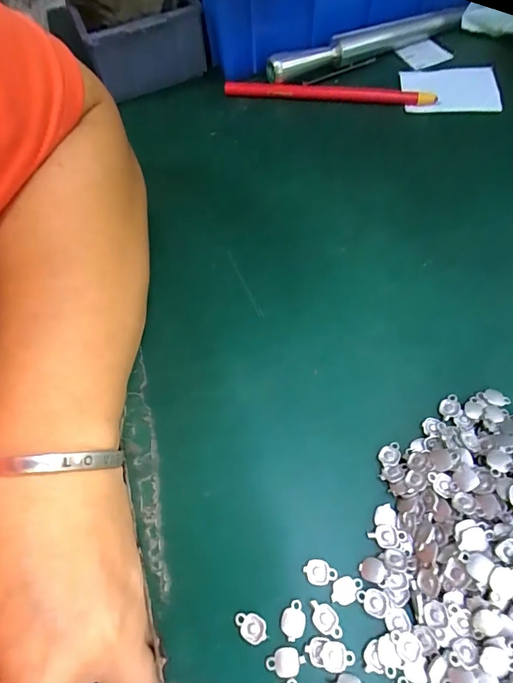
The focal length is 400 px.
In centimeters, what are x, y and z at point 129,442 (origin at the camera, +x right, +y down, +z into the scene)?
(-6.7, 5.3, 21.1)

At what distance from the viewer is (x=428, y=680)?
0.159 meters

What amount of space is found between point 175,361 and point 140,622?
0.124 metres

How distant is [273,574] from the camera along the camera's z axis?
17.9 centimetres

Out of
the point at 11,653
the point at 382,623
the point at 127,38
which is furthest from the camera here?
the point at 127,38

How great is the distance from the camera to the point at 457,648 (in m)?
0.160

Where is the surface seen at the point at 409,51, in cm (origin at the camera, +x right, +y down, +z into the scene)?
(13.1, -25.0, 34.7)

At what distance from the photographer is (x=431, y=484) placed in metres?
0.183

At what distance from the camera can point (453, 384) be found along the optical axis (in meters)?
0.213

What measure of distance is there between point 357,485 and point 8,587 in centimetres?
14.8

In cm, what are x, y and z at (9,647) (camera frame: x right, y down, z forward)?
(-8.8, 10.9, 14.4)

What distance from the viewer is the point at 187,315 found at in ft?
0.804

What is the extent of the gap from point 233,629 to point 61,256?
0.598ft

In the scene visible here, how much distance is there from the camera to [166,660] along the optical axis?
0.168m

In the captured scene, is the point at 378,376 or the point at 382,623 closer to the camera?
the point at 382,623

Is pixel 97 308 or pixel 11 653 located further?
pixel 97 308

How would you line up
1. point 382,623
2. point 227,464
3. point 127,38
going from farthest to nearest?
point 127,38, point 227,464, point 382,623

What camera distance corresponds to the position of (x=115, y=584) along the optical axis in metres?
0.165

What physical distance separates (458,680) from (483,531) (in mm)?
56

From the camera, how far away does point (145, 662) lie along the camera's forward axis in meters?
0.168

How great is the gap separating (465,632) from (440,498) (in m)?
0.050

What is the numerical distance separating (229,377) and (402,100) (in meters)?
0.261

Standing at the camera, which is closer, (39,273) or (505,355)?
(39,273)
